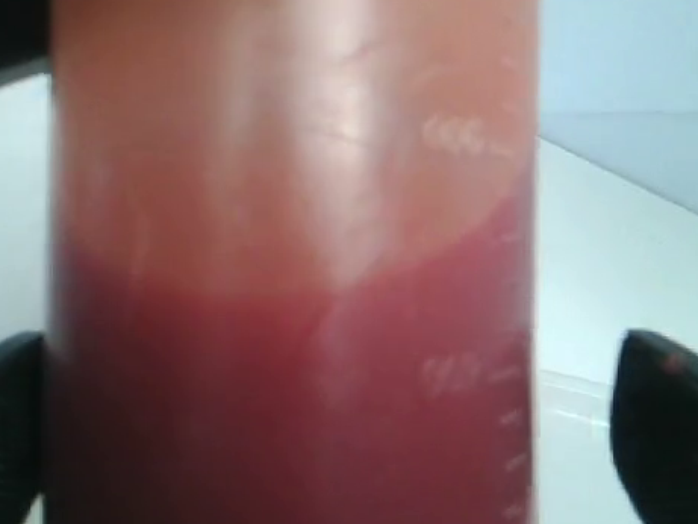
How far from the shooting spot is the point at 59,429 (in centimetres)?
8.8

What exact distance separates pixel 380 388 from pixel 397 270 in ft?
0.04

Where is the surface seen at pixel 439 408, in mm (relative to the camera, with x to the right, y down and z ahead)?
(9, 15, 80)

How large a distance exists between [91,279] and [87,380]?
11mm

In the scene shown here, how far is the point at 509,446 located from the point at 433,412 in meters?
0.01

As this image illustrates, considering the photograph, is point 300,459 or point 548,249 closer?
point 300,459

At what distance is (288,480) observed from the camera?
7.5cm

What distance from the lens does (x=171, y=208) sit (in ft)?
0.24

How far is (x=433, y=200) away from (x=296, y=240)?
1.6 cm

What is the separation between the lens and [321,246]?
7.4cm

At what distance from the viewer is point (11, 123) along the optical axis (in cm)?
47.9

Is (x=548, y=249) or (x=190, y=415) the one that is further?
(x=548, y=249)

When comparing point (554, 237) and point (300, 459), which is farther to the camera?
point (554, 237)

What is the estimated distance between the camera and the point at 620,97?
1.279 ft

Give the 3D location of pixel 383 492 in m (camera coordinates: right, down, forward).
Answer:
(0.003, 0.023, 0.077)

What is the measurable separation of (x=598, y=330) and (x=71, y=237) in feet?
0.93

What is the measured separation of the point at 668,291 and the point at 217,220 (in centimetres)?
31.5

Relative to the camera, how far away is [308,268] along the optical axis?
0.241 ft

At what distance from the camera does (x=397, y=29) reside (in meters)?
0.08

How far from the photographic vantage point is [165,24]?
0.245 ft

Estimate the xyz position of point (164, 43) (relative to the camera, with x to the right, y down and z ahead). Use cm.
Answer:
(-1.9, -2.2, 7.4)
